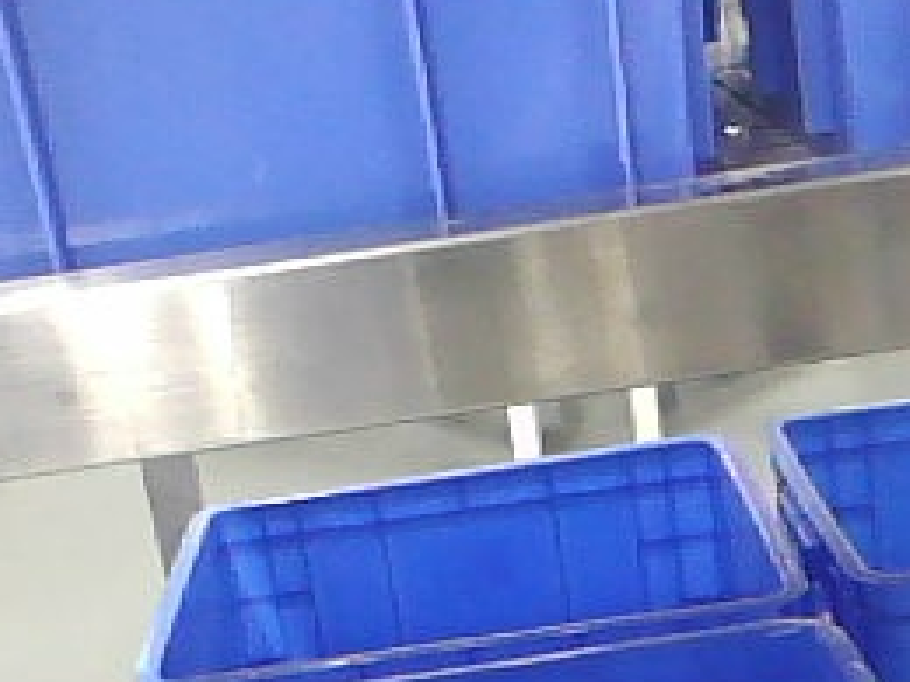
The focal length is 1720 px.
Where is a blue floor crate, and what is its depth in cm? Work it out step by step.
Position in the image: (477, 564)
Edge pixels: (160, 613), (769, 522)
Size in pixels = sqrt((769 - 160)^2 + (613 - 522)^2) = 616 px
Actual size: about 43.3 cm
Distance from the camera = focal length * actual size / size in pixels = 1720 * 43.3 / 616 = 120.9 cm
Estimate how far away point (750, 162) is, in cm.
59.6
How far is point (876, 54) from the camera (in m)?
0.593
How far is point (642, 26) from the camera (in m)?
0.575
